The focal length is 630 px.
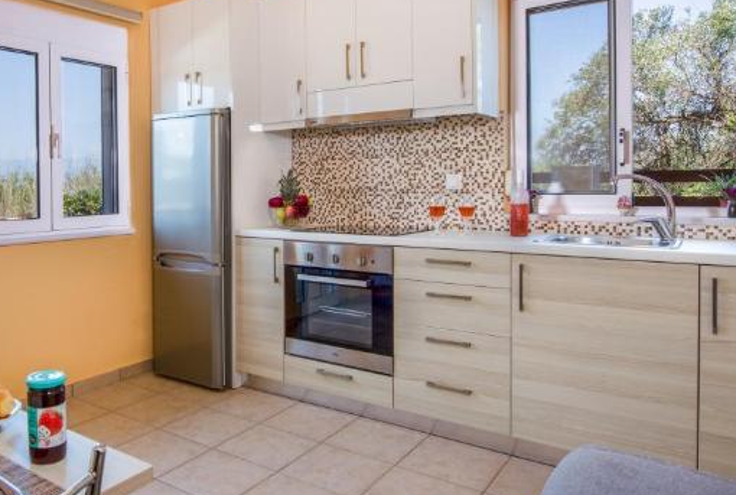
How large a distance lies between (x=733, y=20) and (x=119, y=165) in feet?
10.6

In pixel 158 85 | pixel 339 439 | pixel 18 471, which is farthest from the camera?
pixel 158 85

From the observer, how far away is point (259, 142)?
384cm

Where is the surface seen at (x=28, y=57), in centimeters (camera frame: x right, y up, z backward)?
(-185, 104, -304)

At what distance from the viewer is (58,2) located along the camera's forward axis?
3100 mm

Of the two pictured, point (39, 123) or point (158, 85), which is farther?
point (158, 85)

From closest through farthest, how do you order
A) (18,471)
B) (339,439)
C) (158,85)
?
(18,471), (339,439), (158,85)

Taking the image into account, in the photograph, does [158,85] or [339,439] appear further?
[158,85]

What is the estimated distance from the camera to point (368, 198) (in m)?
3.95

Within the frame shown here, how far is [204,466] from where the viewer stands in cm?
270

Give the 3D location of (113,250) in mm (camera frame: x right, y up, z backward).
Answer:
(-1568, -23, -3608)

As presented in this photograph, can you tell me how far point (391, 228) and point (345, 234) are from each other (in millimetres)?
453

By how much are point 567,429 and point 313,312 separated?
130 cm

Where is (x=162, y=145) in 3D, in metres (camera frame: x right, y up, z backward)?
(-1.27, 0.63, -3.63)

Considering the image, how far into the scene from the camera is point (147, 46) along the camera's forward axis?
3748 millimetres

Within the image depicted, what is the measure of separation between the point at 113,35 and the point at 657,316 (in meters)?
3.14

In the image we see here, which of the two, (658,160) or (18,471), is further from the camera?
(658,160)

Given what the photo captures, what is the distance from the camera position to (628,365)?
2.83 m

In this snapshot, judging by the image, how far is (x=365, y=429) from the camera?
3.27m

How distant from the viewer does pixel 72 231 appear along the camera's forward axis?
3.30 m

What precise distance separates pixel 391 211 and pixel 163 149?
144 centimetres

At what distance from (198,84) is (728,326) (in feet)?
9.10

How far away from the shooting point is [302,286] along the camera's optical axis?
3.54 m
